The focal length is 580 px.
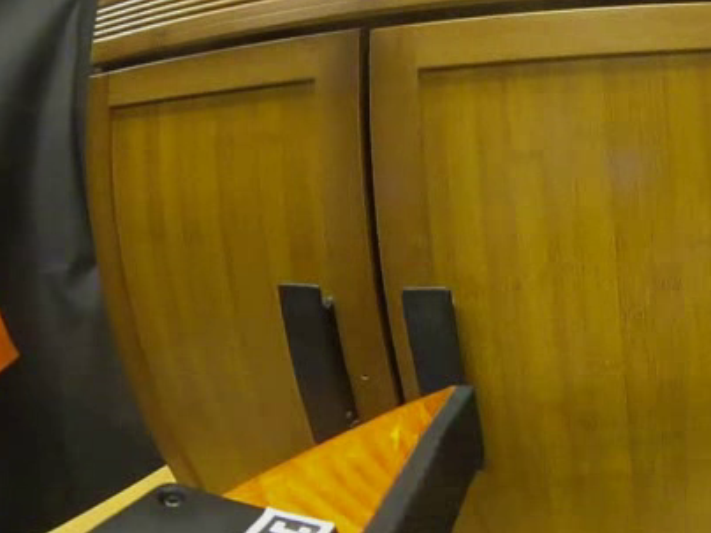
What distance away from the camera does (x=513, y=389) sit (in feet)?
1.158

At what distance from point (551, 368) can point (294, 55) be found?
0.946ft

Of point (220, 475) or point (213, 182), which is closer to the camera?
point (213, 182)

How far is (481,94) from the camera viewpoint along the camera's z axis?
12.50 inches

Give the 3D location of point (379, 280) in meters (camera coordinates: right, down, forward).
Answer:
(0.016, 0.010, 0.383)

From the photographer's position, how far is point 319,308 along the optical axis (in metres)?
0.356

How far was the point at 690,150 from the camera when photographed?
270 millimetres

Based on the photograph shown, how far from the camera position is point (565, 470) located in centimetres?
35.6

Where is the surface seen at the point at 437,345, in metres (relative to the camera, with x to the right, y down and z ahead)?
(0.047, 0.054, 0.340)

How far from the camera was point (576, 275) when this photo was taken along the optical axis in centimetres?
31.7

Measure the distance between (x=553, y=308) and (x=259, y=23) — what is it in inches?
11.81

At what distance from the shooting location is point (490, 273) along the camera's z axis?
1.113 ft

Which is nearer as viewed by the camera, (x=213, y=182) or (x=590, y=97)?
(x=590, y=97)

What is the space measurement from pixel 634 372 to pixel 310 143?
0.880ft

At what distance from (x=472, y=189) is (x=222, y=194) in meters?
0.190

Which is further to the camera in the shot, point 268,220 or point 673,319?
point 268,220

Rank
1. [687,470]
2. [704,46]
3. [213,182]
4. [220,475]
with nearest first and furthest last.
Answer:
[704,46]
[687,470]
[213,182]
[220,475]

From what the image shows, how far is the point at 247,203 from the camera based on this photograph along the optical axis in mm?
406

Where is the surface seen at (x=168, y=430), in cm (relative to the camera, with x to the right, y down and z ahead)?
(-19.9, 18.3, 51.7)

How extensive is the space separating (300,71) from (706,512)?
0.456 m

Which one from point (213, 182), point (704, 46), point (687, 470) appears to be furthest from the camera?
point (213, 182)

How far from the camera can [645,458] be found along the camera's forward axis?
1.083 feet

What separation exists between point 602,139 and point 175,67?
32.8 cm
